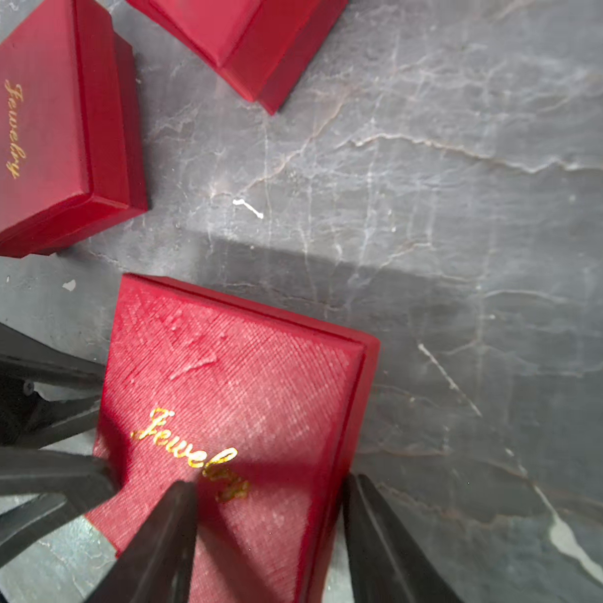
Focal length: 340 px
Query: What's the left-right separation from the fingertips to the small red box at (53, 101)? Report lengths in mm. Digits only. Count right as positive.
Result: -87
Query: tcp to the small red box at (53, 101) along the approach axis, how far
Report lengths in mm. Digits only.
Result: 89
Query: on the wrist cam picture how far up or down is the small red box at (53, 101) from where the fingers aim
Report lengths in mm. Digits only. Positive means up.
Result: 94
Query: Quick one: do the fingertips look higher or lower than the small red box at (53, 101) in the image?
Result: lower
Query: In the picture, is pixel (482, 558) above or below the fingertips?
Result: below
